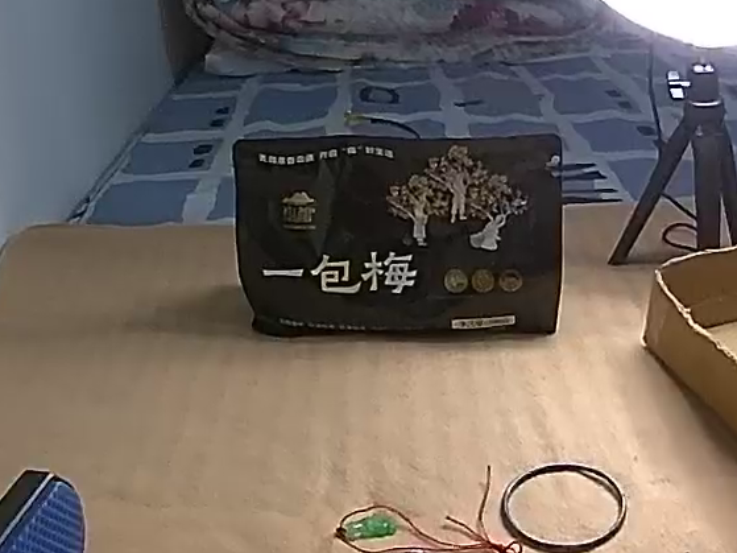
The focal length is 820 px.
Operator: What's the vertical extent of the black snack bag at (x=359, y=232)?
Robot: About 13.0 cm.
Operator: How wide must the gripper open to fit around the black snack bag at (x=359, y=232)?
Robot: About 13.9 cm.
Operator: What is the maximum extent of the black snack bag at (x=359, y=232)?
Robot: About 23.1 cm.
